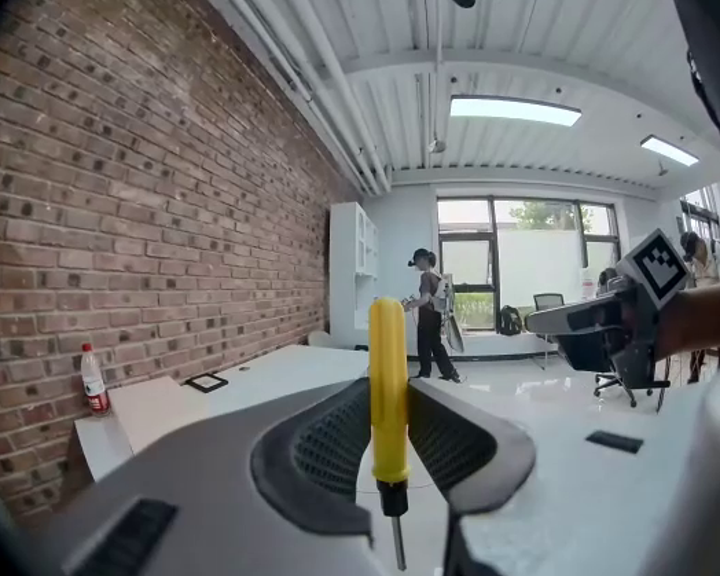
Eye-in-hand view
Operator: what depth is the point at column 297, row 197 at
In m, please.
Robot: 1.48m
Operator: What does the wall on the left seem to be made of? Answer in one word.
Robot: Brick
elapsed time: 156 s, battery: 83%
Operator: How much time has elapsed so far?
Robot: 156 seconds
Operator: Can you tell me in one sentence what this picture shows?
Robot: A gripper holds a yellow-handled tool above a white table in a bright room with a brick wall, large windows and people in the background.
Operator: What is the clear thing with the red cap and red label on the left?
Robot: A plastic drink bottle
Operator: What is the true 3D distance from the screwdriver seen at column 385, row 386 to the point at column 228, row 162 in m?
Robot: 1.23m
